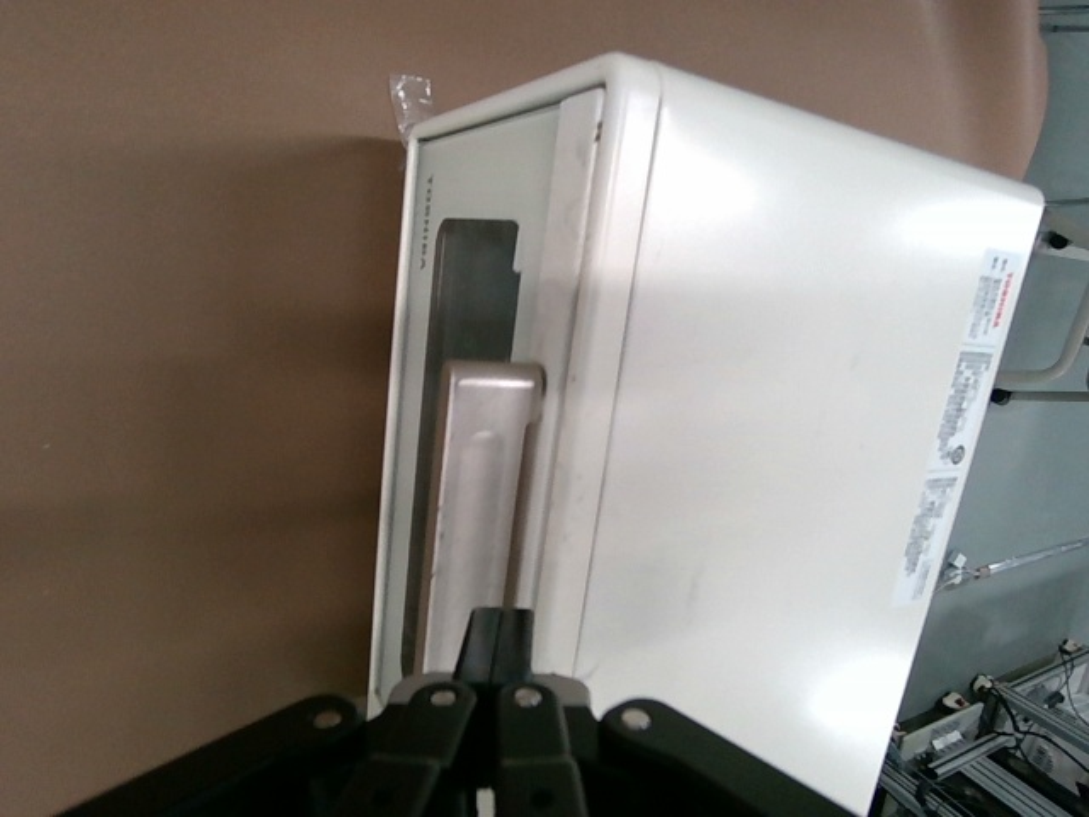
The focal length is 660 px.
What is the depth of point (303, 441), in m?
0.34
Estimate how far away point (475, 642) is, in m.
0.13
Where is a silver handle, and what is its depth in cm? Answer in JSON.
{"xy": [489, 404], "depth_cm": 17.9}
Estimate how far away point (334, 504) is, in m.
0.36
